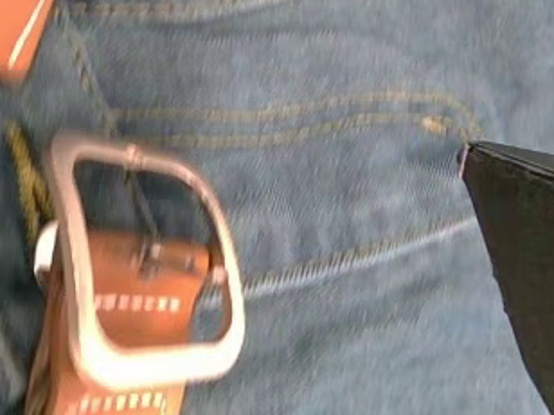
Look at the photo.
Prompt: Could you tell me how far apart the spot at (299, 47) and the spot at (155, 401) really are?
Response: 9 centimeters

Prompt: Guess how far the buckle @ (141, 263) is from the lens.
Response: 11 centimeters

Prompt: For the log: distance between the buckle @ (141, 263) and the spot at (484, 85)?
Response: 14 centimeters

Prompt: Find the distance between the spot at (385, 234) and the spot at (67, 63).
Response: 9 centimeters

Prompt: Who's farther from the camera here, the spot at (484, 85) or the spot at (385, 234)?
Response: The spot at (484, 85)

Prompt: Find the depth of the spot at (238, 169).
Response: 15 centimeters

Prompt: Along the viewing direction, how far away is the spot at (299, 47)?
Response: 17 centimeters

